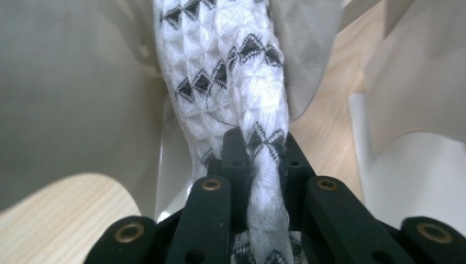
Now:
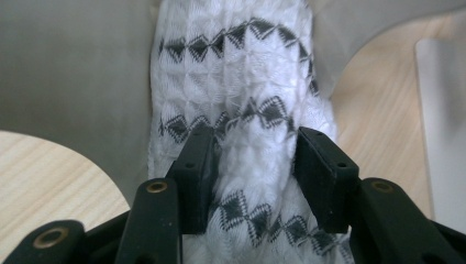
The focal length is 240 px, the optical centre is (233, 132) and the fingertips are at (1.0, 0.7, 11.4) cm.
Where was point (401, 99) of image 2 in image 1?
[334, 134]
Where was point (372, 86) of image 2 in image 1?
[313, 123]
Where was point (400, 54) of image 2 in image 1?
[334, 99]
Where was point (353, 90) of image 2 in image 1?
[300, 127]
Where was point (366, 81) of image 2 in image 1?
[309, 120]
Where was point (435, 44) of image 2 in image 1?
[361, 98]
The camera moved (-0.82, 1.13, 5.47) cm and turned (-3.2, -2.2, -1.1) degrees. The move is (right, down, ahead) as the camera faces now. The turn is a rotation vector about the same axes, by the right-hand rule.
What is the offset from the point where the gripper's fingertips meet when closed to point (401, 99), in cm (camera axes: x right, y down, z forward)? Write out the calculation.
In image 1: (334, 134)
Lens distortion: small
Corrected for the turn = (334, 134) rotated by (3.2, 2.2, 1.1) degrees = (345, 123)
Shift in x = 345 - 401 = -56 px
Pixels from centre = 345 - 233 = 112 px
Depth = (focal length * move right - pixels from centre * move ahead) / shift = (240 * (-0.82) - 112 * 5.47) / (-56) = (-196.8 - 612.64) / (-56) = -809.44 / (-56) = 14.5 cm
Right of the camera: about 10.3 cm
Down from the camera: about -2.0 cm
Offset = (right, down, depth) - fingertips = (10.3, -2.0, 14.5) - (1.0, 0.7, 11.4) = (9.3, -2.7, 3.1) cm
Would the fingertips close on that exact spot? no
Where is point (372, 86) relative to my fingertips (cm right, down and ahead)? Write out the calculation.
In image 1: (313, 123)
Lens distortion: small
Corrected for the turn = (313, 123) rotated by (3.2, 2.2, 1.1) degrees = (324, 111)
Shift in x = 324 - 372 = -48 px
Pixels from centre = 324 - 233 = 91 px
Depth = (focal length * move right - pixels from centre * move ahead) / shift = (240 * (-0.82) - 91 * 5.47) / (-48) = (-196.8 - 497.77) / (-48) = -694.57 / (-48) = 14.5 cm
Right of the camera = (x - centre x) * depth / focal length = (372 - 233) * 14.5 / 240 = 8.4 cm
Down from the camera = (y - centre y) * depth / focal length = (86 - 132) * 14.5 / 240 = -2.8 cm
Offset = (right, down, depth) - fingertips = (8.4, -2.8, 14.5) - (1.0, 0.7, 11.4) = (7.4, -3.5, 3.1) cm
Would the fingertips close on that exact spot? no
